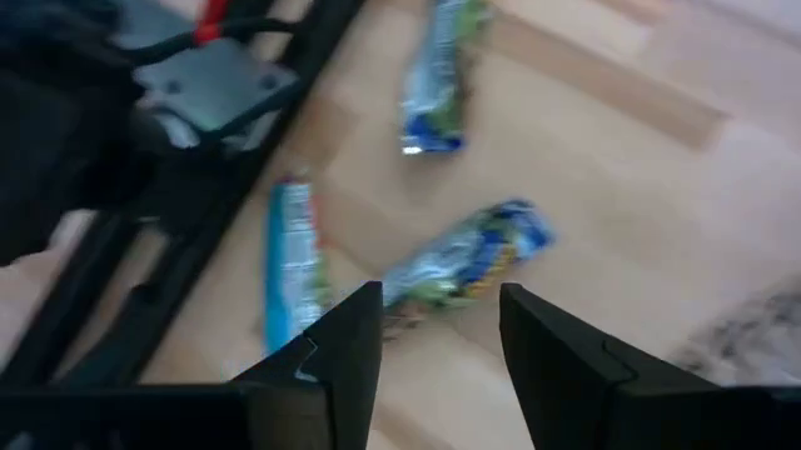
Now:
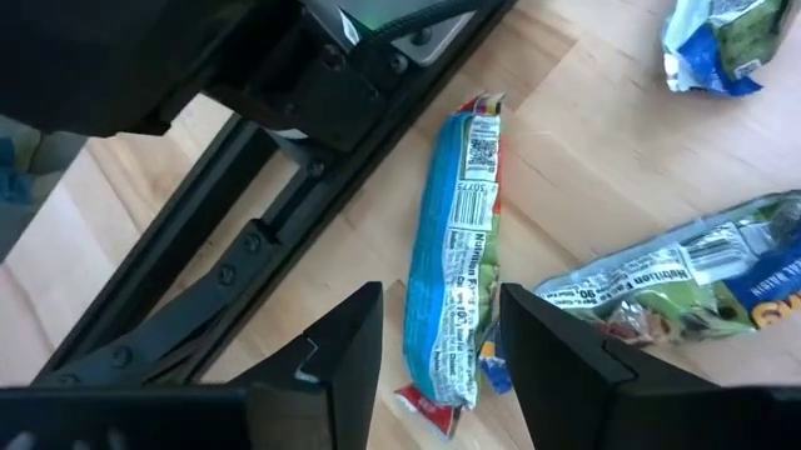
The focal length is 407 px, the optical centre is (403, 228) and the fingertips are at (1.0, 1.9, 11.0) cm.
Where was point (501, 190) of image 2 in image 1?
[322, 233]
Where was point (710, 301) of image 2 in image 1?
[450, 287]
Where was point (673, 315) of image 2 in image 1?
[428, 300]
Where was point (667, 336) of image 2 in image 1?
[423, 315]
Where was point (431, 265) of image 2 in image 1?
[276, 298]
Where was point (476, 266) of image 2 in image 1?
[308, 291]
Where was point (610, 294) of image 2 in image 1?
[396, 294]
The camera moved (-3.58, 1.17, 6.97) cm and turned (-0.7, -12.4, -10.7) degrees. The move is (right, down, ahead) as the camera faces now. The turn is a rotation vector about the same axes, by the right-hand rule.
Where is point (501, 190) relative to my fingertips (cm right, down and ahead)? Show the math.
In image 1: (322, 233)
Lens distortion: small
With the camera's turn undone = (322, 233) rotated by (0.7, 12.4, 10.7) degrees = (412, 221)
Disparity in x = 412 − 501 = -89 px
Pixels from centre = 412 − 403 = 9 px
Depth = (focal length × move right − pixels from centre × move ahead) ÷ disparity = (407 × (-3.58) − 9 × 6.97) ÷ (-89) = (-1457.06 − 62.73) ÷ (-89) = -1519.79 ÷ (-89) = 17.1 cm
Right of the camera = (x − centre x) × depth ÷ focal length = (501 − 403) × 17.1 ÷ 407 = 4.1 cm
Down from the camera = (y − centre y) × depth ÷ focal length = (190 − 228) × 17.1 ÷ 407 = -1.6 cm
From the fingertips = (right, down, depth) − fingertips = (4.1, -1.6, 17.1) − (1.0, 1.9, 11.0) = (3.1, -3.5, 6.1) cm
Would closing now pinch that exact spot? no
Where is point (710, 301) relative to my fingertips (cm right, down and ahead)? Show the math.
In image 1: (450, 287)
Lens distortion: small
With the camera's turn undone = (450, 287) rotated by (0.7, 12.4, 10.7) degrees = (530, 301)
Disparity in x = 530 − 710 = -180 px
Pixels from centre = 530 − 403 = 127 px
Depth = (focal length × move right − pixels from centre × move ahead) ÷ disparity = (407 × (-3.58) − 127 × 6.97) ÷ (-180) = (-1457.06 − 885.19) ÷ (-180) = -2342.25 ÷ (-180) = 13.0 cm
Right of the camera = (x − centre x) × depth ÷ focal length = (710 − 403) × 13.0 ÷ 407 = 9.8 cm
Down from the camera = (y − centre y) × depth ÷ focal length = (301 − 228) × 13.0 ÷ 407 = 2.3 cm
From the fingertips = (right, down, depth) − fingertips = (9.8, 2.3, 13.0) − (1.0, 1.9, 11.0) = (8.8, 0.4, 2.0) cm
Would closing now pinch that exact spot? no
